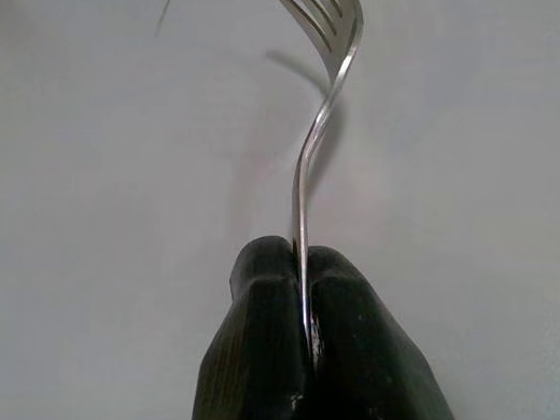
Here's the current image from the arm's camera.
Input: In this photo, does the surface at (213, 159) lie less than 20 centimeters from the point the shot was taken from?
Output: yep
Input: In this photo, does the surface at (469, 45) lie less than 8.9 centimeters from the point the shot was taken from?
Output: nope
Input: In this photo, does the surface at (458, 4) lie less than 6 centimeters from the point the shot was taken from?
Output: nope
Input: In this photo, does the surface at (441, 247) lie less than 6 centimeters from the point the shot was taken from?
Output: nope
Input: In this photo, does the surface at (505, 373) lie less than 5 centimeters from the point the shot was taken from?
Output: nope
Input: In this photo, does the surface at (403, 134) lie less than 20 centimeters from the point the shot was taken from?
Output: yep
